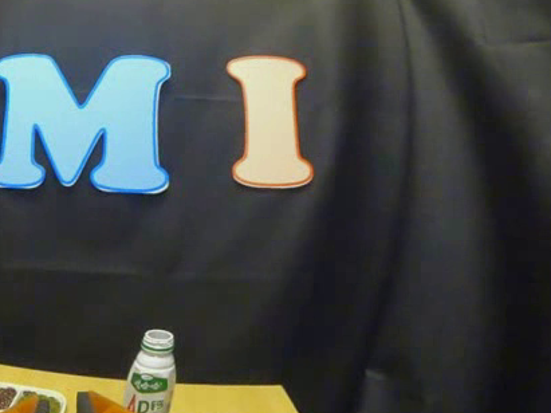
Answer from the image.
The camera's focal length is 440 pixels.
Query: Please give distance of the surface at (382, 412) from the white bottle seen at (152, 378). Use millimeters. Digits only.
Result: 583
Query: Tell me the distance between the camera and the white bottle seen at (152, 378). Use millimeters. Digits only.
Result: 452
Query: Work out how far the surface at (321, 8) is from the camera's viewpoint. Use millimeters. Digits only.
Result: 896
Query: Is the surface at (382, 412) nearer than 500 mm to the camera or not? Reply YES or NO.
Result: NO
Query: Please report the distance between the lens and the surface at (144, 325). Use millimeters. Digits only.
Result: 781
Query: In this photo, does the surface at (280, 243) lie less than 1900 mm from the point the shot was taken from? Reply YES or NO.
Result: YES
